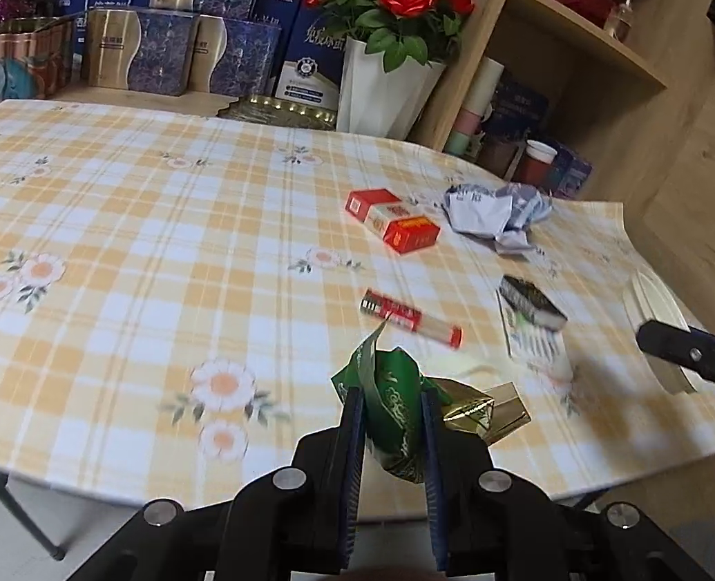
**Which one is closer to the lens, the spot at (371, 313) or the spot at (186, 181), in this image?**
The spot at (371, 313)

**Which one is closer to the lens, the spot at (258, 4) or the spot at (201, 300), in this image?**
The spot at (201, 300)

**Which one is closer to the lens, the spot at (526, 162) or the spot at (555, 448), in this image?**
The spot at (555, 448)

**Give me the depth of the spot at (267, 420). A rough figure will do.**
About 9 in

**Give the 3D distance separating the spot at (201, 300) and the spot at (526, 162). A rough figure will do.**
About 28 in

**Q: distance between the spot at (267, 420) and the spot at (258, 4)? A rough figure will do.**
About 33 in

